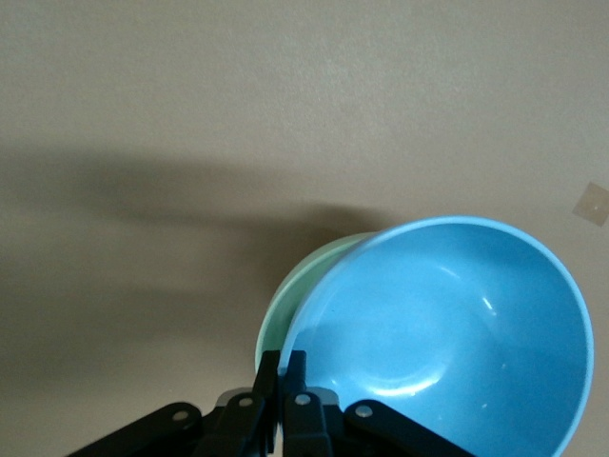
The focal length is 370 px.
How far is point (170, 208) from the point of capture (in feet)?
0.704

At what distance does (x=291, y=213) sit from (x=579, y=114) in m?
0.198

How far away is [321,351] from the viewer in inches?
6.81

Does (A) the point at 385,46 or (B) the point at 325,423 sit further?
(A) the point at 385,46

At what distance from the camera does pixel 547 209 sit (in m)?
0.253

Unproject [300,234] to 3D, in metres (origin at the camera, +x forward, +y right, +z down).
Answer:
(0.231, -0.005, 0.001)

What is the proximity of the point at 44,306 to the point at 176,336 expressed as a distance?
79 millimetres

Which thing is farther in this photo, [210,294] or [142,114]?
[210,294]

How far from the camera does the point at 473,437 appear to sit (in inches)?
6.52

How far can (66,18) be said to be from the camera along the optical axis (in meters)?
0.182

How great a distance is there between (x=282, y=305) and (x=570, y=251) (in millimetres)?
225

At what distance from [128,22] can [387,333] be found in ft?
0.666

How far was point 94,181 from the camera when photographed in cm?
20.4

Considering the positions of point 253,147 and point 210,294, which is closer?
point 253,147

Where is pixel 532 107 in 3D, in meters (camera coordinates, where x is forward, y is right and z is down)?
(0.232, 0.143, -0.080)

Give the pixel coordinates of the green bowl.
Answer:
(300,290)

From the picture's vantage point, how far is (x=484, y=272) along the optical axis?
0.162 metres

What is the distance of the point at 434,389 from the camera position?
17.9 cm
